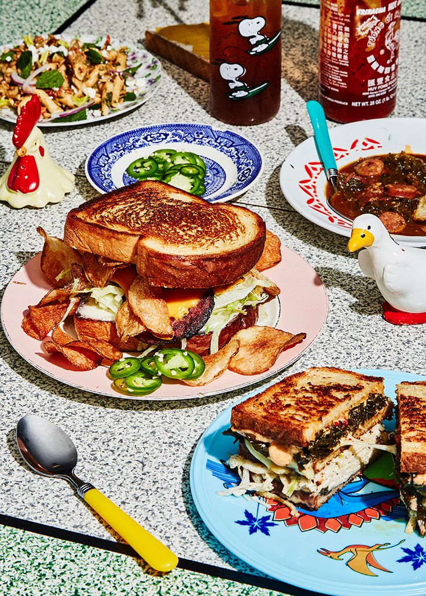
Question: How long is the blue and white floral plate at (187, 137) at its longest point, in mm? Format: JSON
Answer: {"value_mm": 155}

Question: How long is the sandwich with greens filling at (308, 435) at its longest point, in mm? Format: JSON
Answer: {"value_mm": 110}

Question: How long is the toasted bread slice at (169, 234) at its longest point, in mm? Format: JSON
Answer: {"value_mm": 137}

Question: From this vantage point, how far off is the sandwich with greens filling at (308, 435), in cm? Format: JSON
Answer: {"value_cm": 66.9}

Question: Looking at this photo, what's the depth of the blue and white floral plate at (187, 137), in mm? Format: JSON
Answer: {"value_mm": 1091}

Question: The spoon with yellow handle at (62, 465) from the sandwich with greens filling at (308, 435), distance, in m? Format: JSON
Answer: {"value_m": 0.166}

